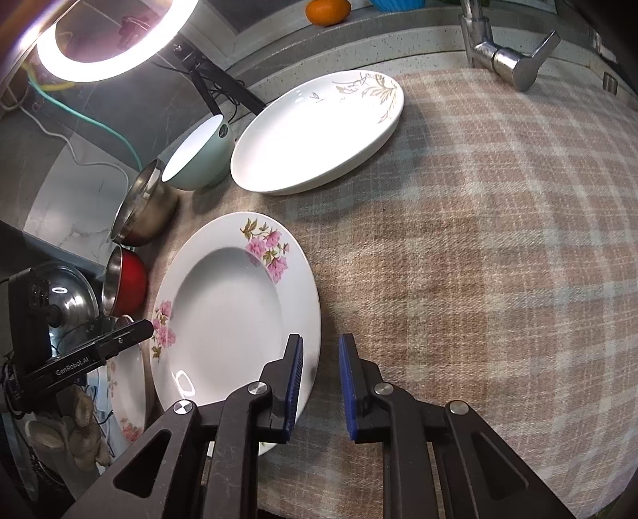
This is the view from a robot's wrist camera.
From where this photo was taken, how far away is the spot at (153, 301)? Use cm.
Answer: 28 cm, roughly.
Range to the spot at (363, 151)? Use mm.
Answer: 149 mm.
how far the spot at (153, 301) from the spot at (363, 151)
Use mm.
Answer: I get 313 mm.
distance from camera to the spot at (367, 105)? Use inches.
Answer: It's roughly 8 in from the lens.
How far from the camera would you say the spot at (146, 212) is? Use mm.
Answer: Approximately 258 mm.
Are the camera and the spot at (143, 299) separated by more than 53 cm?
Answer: no
